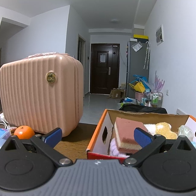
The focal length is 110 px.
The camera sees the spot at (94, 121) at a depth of 217.6 centimetres.
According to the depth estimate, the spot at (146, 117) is 35.4 centimetres from the camera.
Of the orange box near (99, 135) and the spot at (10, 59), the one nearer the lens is the orange box near (99, 135).
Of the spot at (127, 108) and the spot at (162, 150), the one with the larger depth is the spot at (127, 108).
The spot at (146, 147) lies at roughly 7.4 centimetres from the camera.
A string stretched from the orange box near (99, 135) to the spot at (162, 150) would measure 16.3 centimetres.
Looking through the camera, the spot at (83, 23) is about 327.5 centimetres away.
